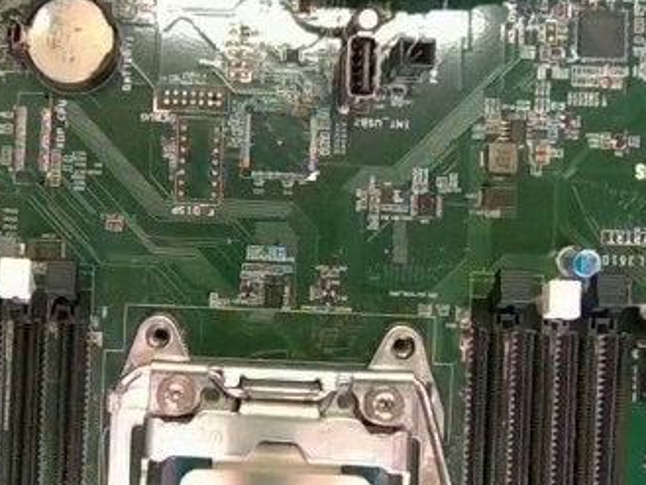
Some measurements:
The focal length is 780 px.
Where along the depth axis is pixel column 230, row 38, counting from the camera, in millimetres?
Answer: ~180 millimetres.
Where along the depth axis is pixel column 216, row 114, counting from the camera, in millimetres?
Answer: ~179 millimetres.
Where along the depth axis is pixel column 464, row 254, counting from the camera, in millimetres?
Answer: ~185 millimetres.
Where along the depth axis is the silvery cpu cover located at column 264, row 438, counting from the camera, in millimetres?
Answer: ~171 millimetres.
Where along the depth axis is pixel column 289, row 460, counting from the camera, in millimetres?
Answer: ~171 millimetres.
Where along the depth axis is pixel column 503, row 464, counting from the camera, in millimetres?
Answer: ~181 millimetres.
